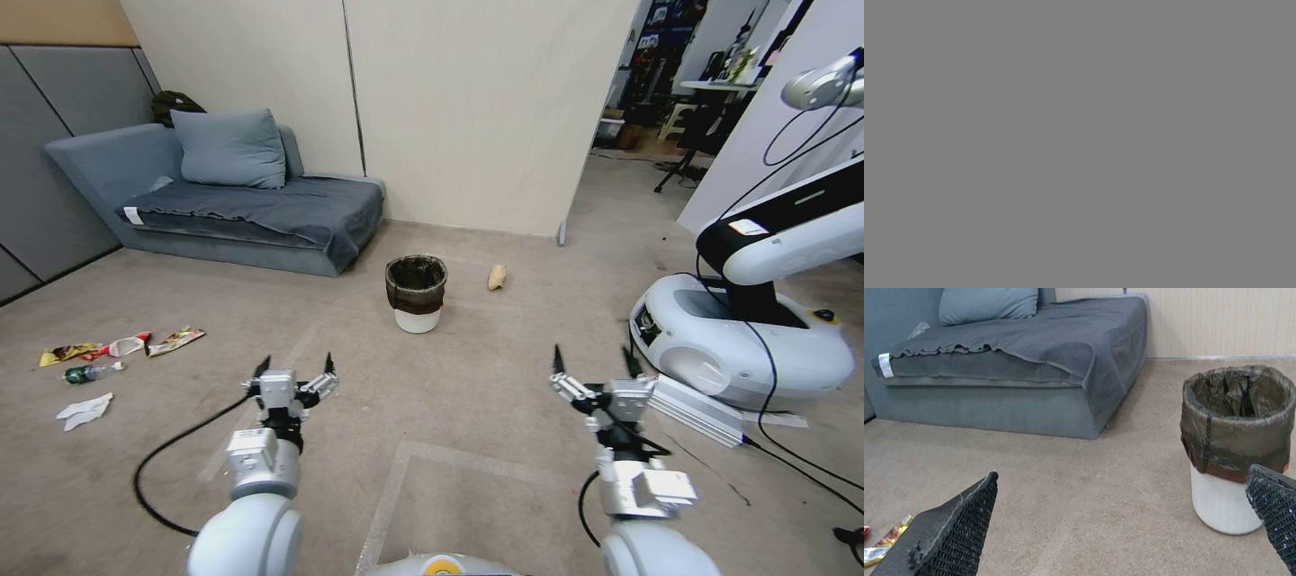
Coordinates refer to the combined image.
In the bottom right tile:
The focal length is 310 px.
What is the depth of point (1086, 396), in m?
1.089
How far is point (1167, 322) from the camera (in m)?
1.679
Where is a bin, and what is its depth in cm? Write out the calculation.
Pixel: (1237, 442)
Opposite edges: (1183, 445), (1290, 453)
Size in pixels = sqrt((1290 - 1183)^2 + (453 - 445)^2) = 107 px
True size: about 23.5 cm
Distance = focal length * true size / size in pixels = 310 * 23.5 / 107 = 68.1 cm
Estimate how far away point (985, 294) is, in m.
1.608
